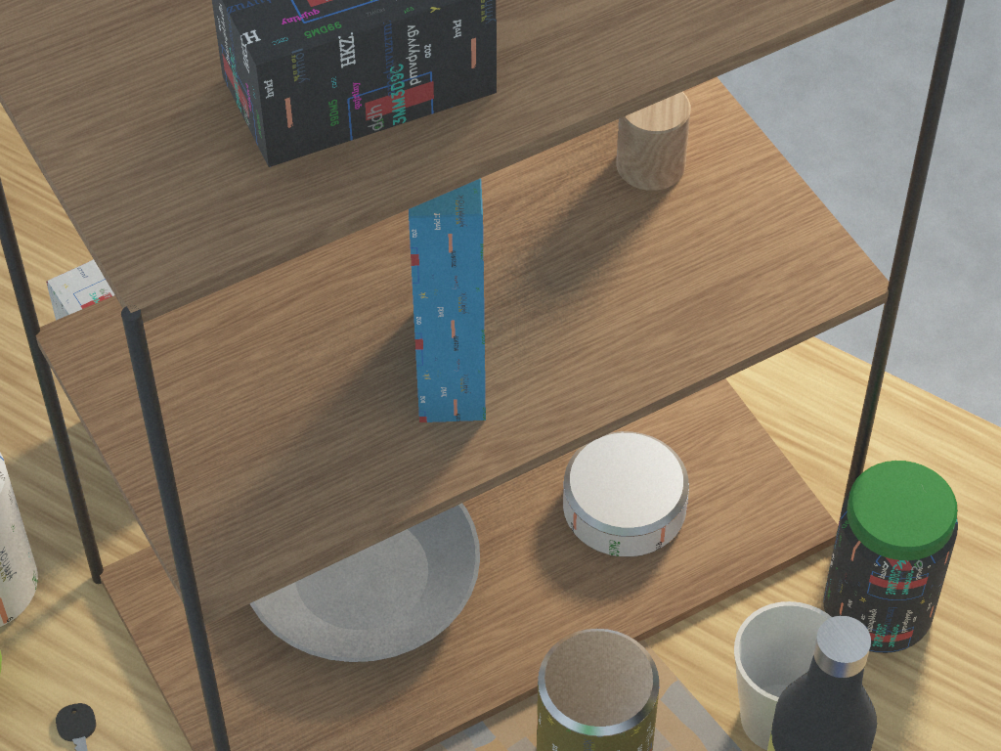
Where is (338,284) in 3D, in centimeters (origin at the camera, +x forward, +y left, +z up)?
(141.3, 9.6, 5.4)

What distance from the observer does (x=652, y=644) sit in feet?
5.211

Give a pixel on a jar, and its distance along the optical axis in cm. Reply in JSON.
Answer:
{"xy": [892, 552], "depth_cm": 148.4}

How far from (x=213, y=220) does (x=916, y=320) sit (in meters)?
1.773

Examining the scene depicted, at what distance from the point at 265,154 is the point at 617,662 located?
48.0cm

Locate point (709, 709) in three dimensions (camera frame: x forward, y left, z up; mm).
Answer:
(1560, -137, -219)

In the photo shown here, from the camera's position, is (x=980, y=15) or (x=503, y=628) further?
(x=980, y=15)

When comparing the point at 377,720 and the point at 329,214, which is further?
the point at 377,720

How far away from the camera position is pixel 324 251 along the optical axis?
4.685ft

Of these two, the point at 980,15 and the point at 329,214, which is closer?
the point at 329,214

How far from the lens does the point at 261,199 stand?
3.610 ft

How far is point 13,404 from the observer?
1705 mm

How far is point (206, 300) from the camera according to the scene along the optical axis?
1.406 m

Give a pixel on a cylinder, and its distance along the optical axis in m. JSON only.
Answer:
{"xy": [654, 144], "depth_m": 1.420}

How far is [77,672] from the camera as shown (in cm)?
157.7

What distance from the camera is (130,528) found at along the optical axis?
64.70 inches

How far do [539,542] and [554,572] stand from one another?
2.6 cm

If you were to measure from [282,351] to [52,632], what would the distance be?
0.330 m

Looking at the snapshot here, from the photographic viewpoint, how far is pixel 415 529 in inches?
63.90
